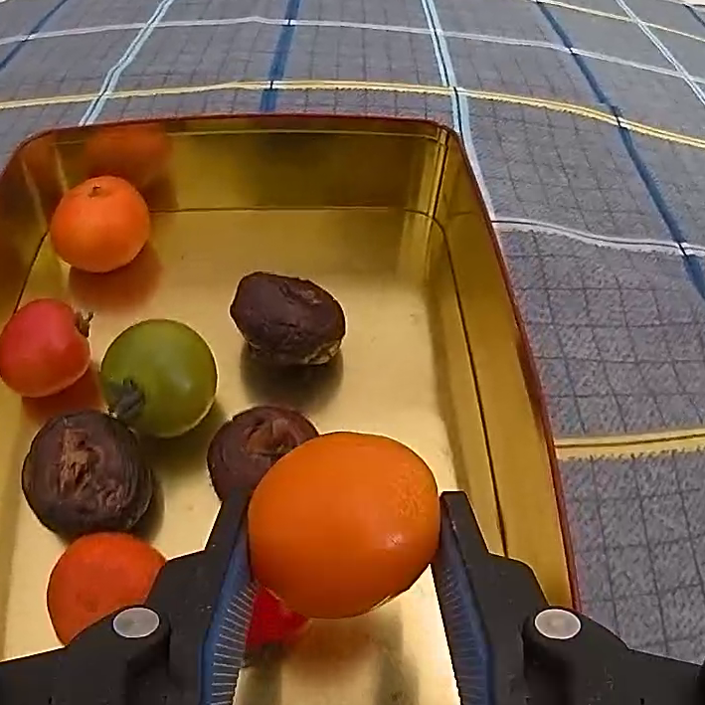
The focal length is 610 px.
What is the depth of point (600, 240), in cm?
26.3
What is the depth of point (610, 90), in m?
0.36
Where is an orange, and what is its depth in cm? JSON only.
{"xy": [342, 519], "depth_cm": 9.7}
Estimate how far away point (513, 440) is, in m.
0.17
